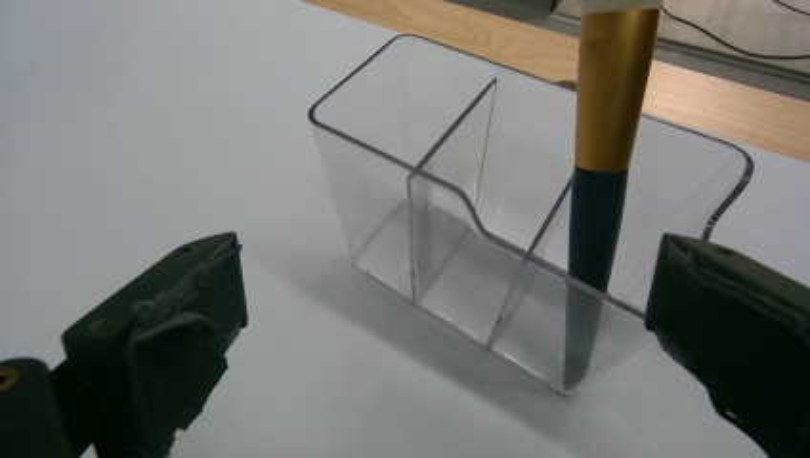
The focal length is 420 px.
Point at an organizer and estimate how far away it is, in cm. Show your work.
Location: (411, 113)
Opposite edges: (423, 310), (565, 88)
Size in the image = √((565 - 423)² + (310 - 88)²) = 264 px
Actual size ≈ 11.6 cm
Distance from the camera = focal length · actual size / size in the image = 420 · 11.6 / 264 = 18.5 cm
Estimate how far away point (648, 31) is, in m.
0.112
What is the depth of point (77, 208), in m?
0.252
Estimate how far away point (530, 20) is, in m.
1.585
